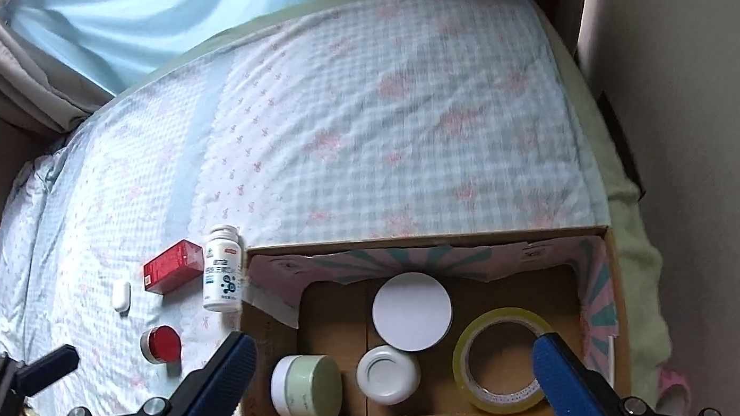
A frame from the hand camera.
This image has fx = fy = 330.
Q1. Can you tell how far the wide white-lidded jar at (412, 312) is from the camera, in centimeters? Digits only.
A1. 27.4

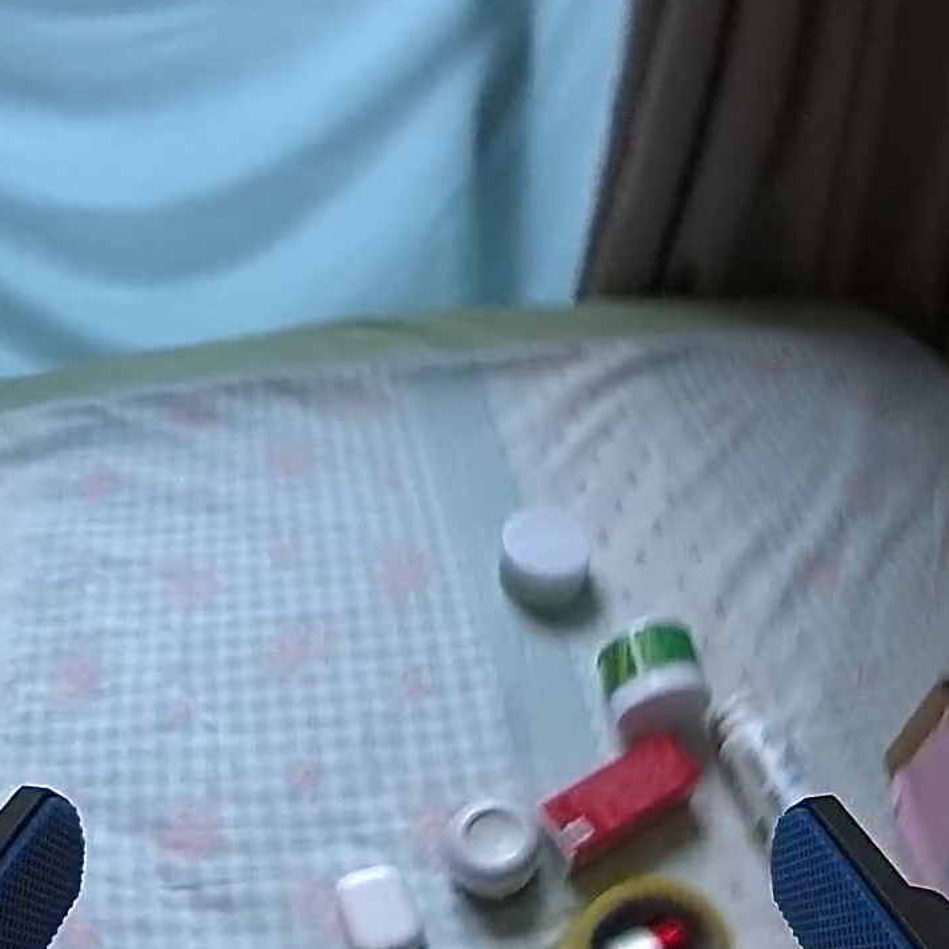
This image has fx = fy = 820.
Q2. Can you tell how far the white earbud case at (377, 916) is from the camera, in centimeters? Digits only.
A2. 45.2

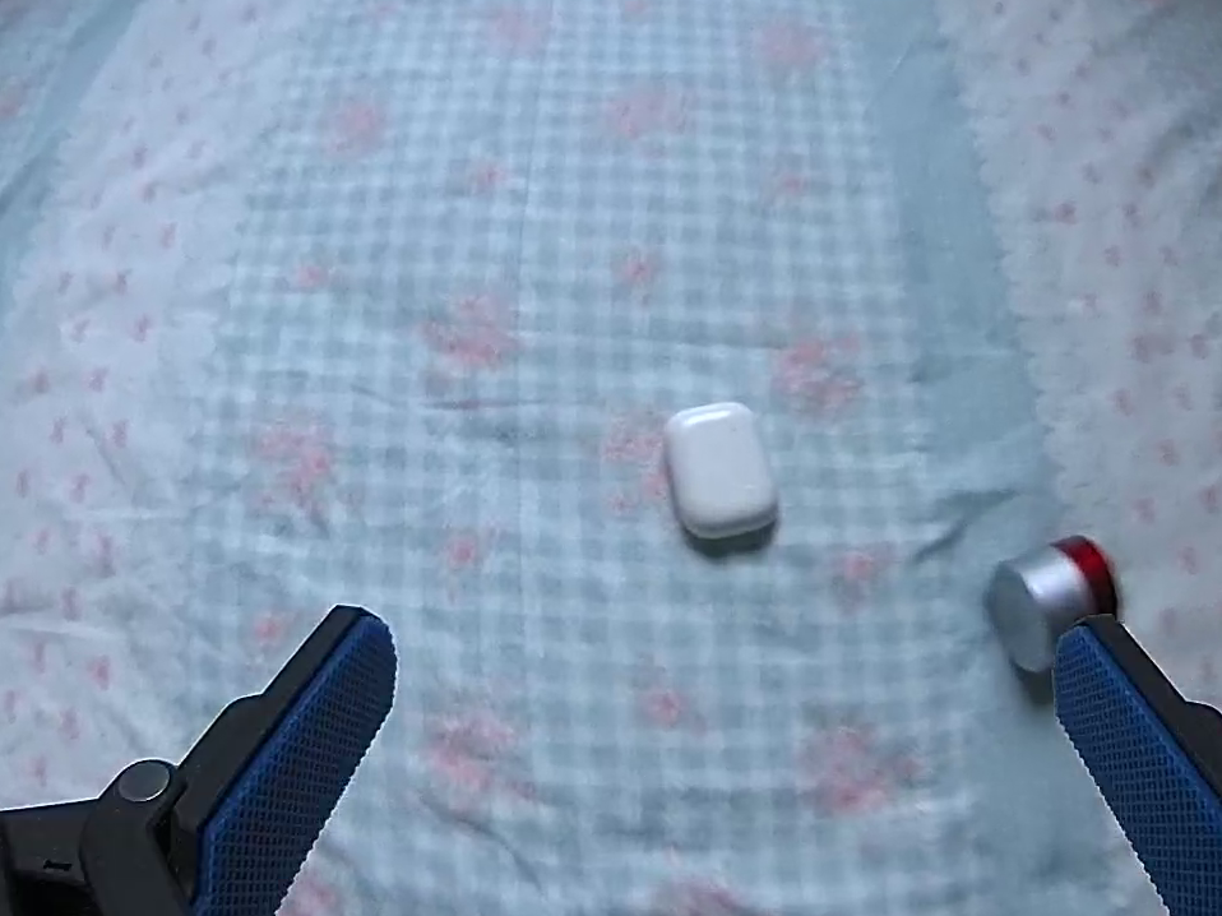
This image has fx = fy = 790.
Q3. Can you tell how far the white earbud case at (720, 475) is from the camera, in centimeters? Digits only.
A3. 33.5

